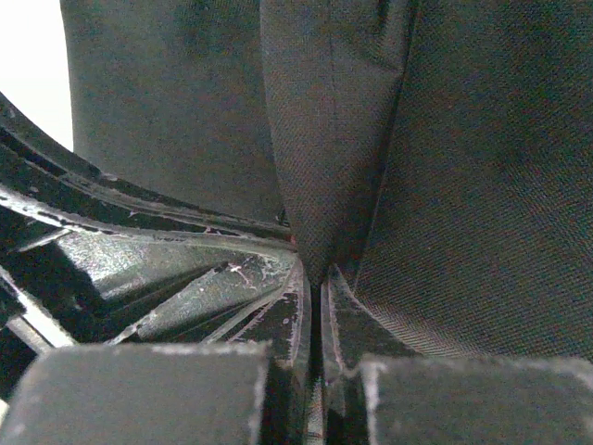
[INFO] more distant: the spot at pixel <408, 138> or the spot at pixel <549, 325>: the spot at pixel <408, 138>
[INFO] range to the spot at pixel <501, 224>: 11.9 cm
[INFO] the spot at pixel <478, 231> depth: 12.4 cm
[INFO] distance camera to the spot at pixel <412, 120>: 13.2 cm
